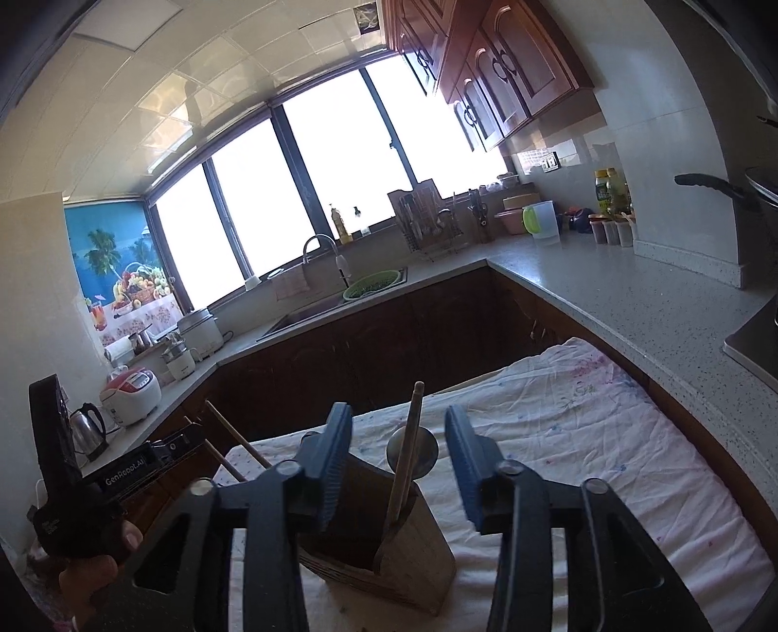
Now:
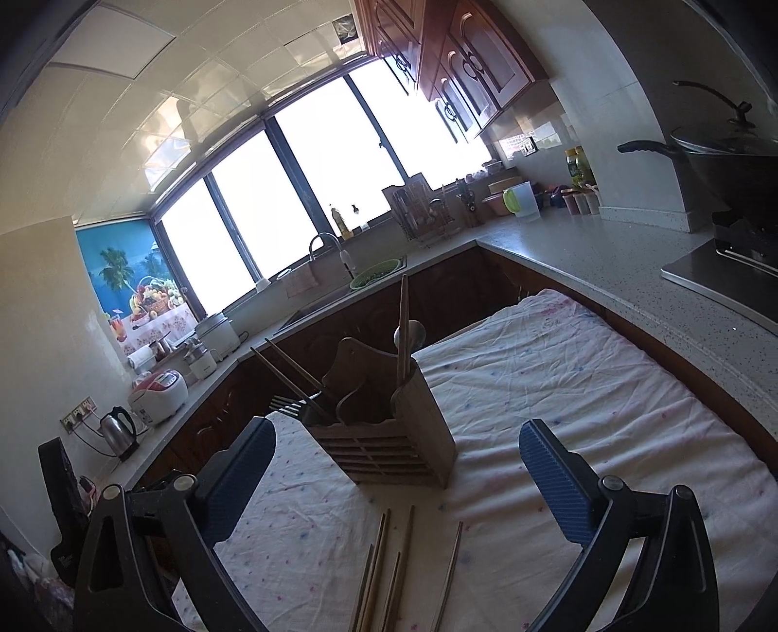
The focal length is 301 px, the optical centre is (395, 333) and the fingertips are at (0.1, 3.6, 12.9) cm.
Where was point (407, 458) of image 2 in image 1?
[392, 593]
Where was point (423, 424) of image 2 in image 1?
[417, 566]
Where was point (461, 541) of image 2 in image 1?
out of view
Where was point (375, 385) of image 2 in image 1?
[359, 498]
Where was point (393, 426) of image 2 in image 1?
[378, 579]
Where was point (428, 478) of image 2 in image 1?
[416, 607]
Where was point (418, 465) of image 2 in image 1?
[405, 599]
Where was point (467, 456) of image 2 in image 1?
[468, 577]
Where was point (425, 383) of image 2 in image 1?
[428, 506]
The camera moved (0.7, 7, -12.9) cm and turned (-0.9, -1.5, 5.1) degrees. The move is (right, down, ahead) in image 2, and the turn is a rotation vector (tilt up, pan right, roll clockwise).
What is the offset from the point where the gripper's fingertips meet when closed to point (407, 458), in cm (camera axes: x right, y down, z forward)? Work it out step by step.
In image 1: (392, 593)
Lens distortion: too large to triangulate
Depth by eye ≈ 30.1 cm
Right of the camera ≈ 1.3 cm
Down from the camera ≈ 13.2 cm
From the fingertips = (right, down, depth) - fingertips = (1.3, 13.2, 30.1) - (0.1, 3.6, 12.9) = (1.2, 9.6, 17.2) cm
If I closed now, would that point be between the fingertips? no
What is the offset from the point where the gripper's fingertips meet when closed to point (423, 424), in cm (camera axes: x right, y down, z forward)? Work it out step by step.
In image 1: (417, 566)
Lens distortion: too large to triangulate
Depth by eye ≈ 29.9 cm
Right of the camera ≈ 2.8 cm
Down from the camera ≈ 9.3 cm
From the fingertips = (right, down, depth) - fingertips = (2.8, 9.3, 29.9) - (0.1, 3.6, 12.9) = (2.7, 5.7, 17.0) cm
If I closed now, would that point be between the fingertips? no
